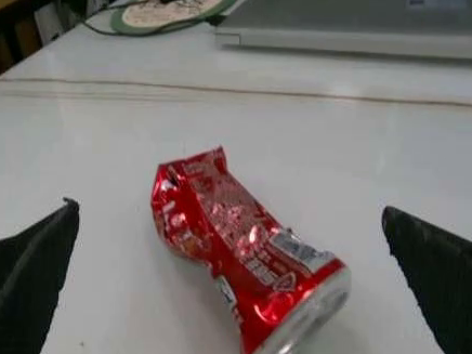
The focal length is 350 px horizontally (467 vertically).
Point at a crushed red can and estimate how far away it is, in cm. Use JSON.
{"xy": [284, 287], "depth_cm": 13.2}
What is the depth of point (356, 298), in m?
0.182
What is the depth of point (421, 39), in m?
0.309
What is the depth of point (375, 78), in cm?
31.4
